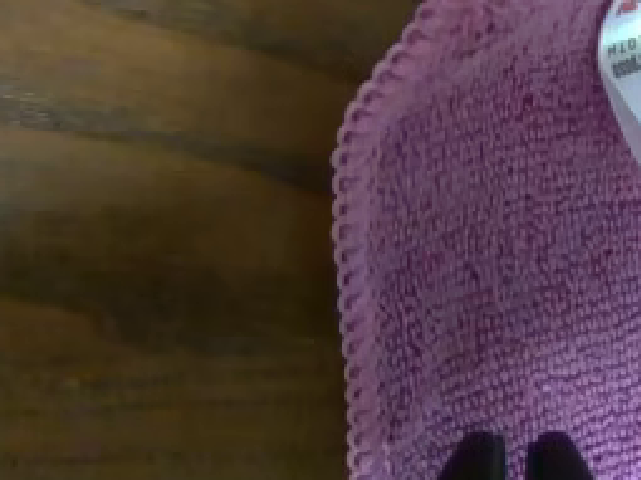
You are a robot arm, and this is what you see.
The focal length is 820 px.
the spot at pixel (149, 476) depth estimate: 10.4 cm
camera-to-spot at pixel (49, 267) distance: 10.0 cm
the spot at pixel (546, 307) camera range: 10.7 cm
